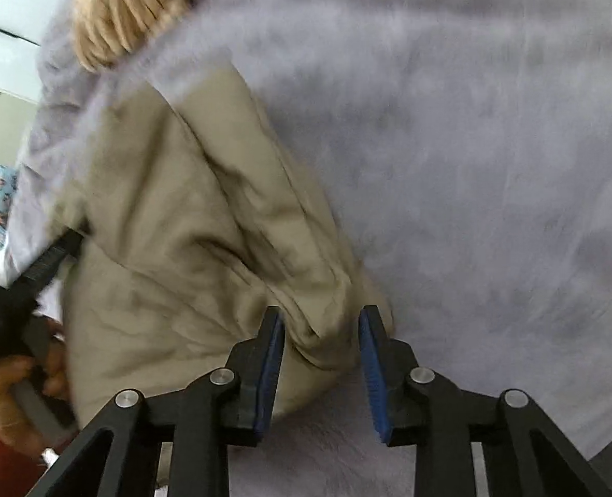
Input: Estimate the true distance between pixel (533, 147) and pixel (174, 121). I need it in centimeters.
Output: 20.6 cm
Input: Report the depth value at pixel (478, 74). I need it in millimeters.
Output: 160 mm
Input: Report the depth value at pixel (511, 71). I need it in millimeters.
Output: 144 mm
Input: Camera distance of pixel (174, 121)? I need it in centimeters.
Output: 16.8 cm
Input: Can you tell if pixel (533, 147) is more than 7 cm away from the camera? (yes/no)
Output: yes
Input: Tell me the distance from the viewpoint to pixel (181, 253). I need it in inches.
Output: 6.0 in
